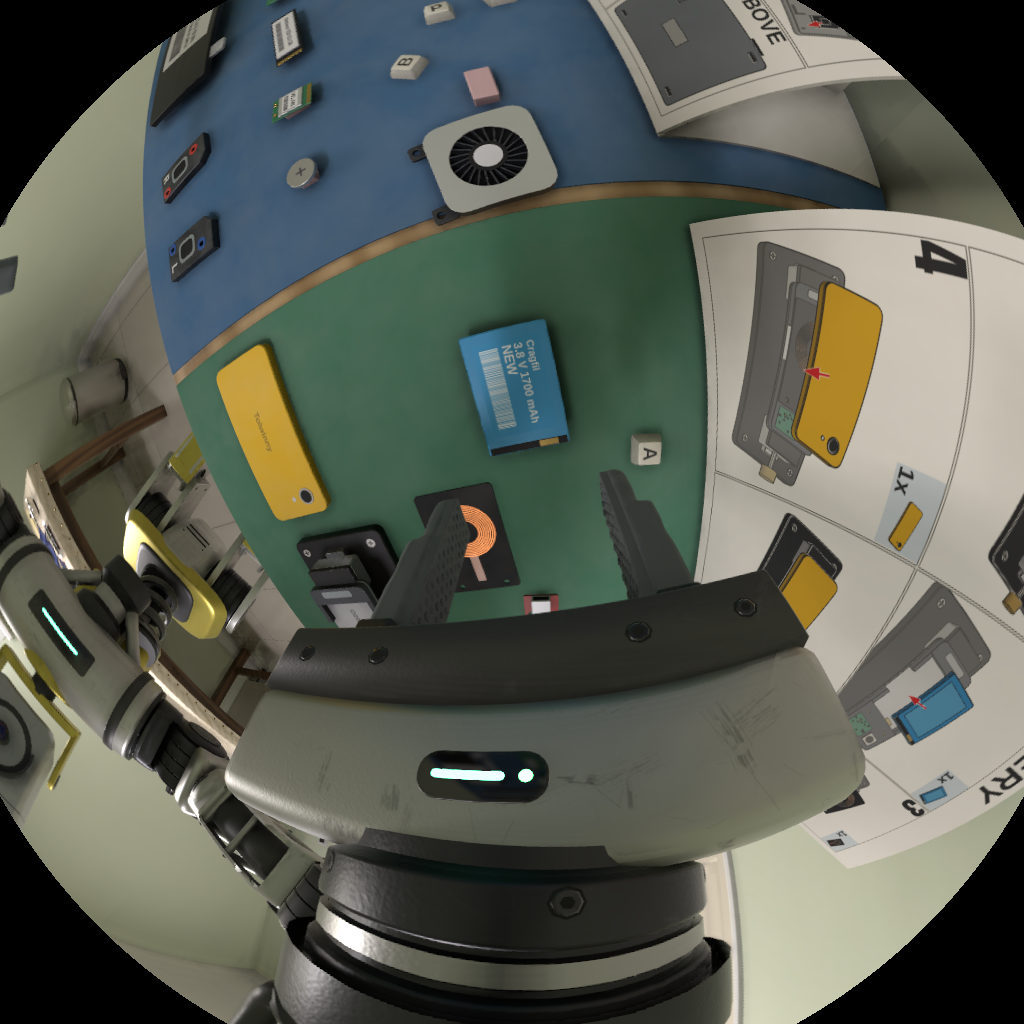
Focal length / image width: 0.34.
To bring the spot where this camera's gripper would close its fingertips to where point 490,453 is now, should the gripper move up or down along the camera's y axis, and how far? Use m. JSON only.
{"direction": "up", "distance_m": 0.029}

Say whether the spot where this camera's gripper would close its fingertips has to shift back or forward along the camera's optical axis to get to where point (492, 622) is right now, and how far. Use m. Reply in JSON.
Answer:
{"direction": "back", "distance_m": 0.086}

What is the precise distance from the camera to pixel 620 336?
0.165 metres

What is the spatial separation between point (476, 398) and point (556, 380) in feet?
0.137

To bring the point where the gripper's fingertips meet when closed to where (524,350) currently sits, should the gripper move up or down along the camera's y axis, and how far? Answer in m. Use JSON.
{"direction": "up", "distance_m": 0.076}

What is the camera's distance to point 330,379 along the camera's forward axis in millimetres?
184

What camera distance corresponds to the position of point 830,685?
0.109 ft

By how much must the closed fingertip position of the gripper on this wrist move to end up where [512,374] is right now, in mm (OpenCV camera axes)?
(-8, -66, 15)

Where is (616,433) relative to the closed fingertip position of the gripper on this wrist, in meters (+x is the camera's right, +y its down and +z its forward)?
(0.051, -0.042, 0.040)

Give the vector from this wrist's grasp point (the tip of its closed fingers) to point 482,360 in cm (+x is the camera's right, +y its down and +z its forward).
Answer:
(-2.3, -7.2, 1.2)

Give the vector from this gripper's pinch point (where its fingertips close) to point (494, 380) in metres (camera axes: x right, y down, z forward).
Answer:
(-0.017, -0.063, 0.017)

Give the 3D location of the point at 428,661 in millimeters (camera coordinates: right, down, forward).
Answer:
(-16, 28, 61)

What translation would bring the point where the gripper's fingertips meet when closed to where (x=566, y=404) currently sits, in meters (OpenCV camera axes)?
(0.022, -0.056, 0.034)

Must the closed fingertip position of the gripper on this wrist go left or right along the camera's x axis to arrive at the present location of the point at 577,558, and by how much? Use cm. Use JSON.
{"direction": "right", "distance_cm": 3.7}

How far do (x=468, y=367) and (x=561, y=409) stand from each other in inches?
2.05

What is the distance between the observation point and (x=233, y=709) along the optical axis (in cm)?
160.4

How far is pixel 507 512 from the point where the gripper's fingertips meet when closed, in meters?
0.072

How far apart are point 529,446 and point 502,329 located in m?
0.063

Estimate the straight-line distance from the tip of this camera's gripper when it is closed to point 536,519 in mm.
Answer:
74

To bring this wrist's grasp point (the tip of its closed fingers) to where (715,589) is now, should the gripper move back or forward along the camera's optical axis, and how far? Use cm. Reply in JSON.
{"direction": "back", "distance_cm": 9.4}
